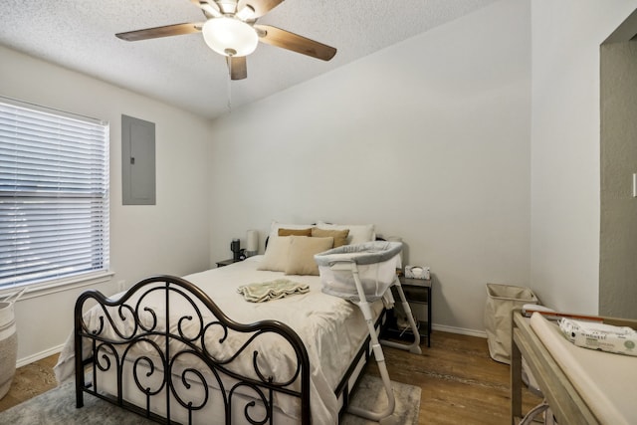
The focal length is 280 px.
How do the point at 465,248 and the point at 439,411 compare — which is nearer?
the point at 439,411

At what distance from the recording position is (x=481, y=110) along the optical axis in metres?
2.68

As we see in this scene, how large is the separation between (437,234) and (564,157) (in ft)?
4.06

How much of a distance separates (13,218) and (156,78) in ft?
5.72

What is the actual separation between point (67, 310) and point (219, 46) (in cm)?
268

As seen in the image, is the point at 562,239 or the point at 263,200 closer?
the point at 562,239

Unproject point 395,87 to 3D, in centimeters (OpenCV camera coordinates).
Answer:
(83, -135, 301)

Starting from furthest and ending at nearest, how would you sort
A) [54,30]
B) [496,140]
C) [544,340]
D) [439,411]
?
1. [496,140]
2. [54,30]
3. [439,411]
4. [544,340]

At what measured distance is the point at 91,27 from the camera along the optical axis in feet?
6.88

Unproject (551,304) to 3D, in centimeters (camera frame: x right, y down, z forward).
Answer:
(173, 68, 206)

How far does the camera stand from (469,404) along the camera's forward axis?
1.77 meters

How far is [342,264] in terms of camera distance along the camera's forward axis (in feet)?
5.53

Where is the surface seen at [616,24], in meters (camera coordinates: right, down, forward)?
(1.37, -0.86, 1.28)

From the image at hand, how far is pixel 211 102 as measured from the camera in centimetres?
356

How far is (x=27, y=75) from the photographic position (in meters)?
2.25

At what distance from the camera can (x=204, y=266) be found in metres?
4.03

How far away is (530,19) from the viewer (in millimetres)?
2502

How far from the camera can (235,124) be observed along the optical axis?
3.90 metres

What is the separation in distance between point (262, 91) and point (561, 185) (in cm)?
317

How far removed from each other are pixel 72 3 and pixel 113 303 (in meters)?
2.02

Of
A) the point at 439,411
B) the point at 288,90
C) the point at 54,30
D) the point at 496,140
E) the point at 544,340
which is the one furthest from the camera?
the point at 288,90

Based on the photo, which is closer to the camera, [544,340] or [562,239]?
[544,340]

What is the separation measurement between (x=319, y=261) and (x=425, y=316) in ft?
5.64
